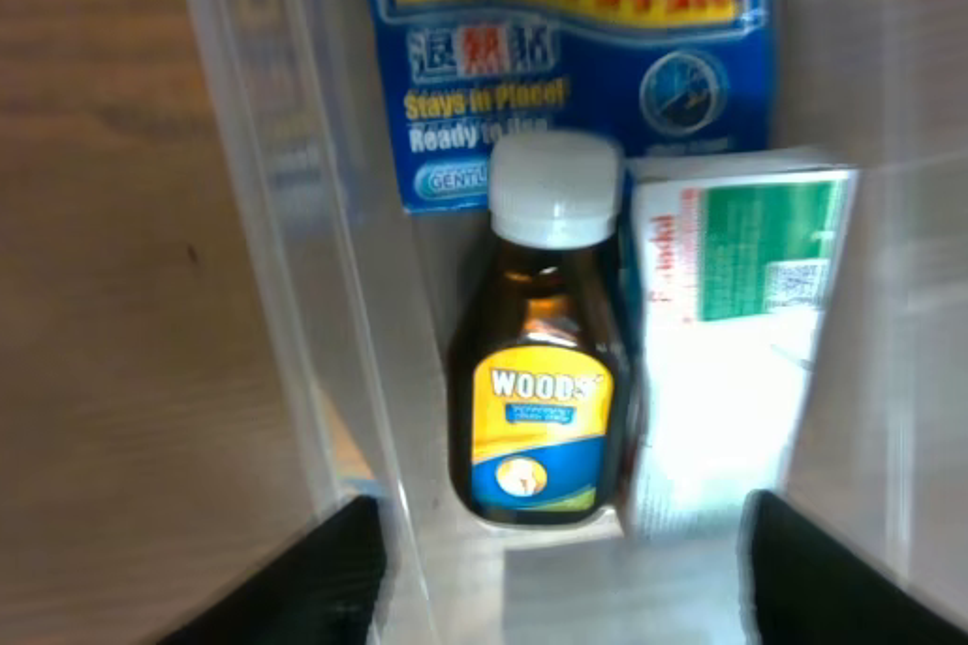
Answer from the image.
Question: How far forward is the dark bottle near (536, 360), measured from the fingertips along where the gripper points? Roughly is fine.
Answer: 63 millimetres

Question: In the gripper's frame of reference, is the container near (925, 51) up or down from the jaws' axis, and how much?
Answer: 61 millimetres up

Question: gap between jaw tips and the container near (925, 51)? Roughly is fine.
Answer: 196 millimetres

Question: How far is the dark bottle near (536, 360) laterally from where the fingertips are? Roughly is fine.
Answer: 4 millimetres to the left

